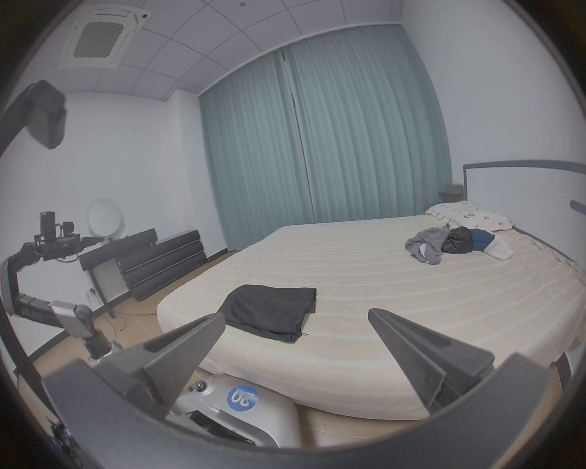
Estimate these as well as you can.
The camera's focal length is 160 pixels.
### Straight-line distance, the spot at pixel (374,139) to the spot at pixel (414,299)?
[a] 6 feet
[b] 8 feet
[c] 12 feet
a

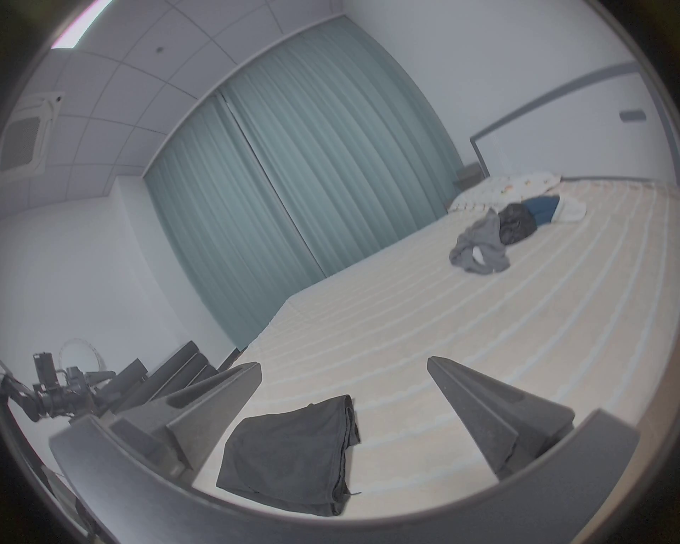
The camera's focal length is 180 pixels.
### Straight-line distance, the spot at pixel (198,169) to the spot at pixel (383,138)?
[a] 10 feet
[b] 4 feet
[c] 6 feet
c

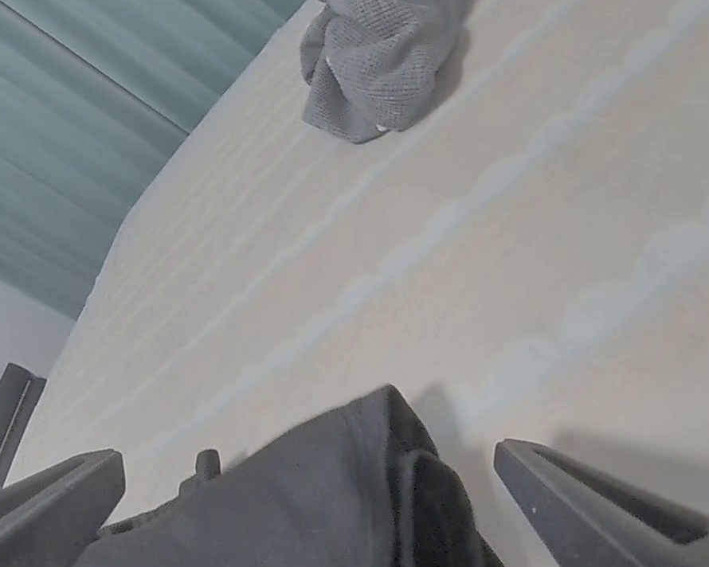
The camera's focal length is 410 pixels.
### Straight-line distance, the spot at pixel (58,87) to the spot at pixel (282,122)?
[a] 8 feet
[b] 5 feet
b

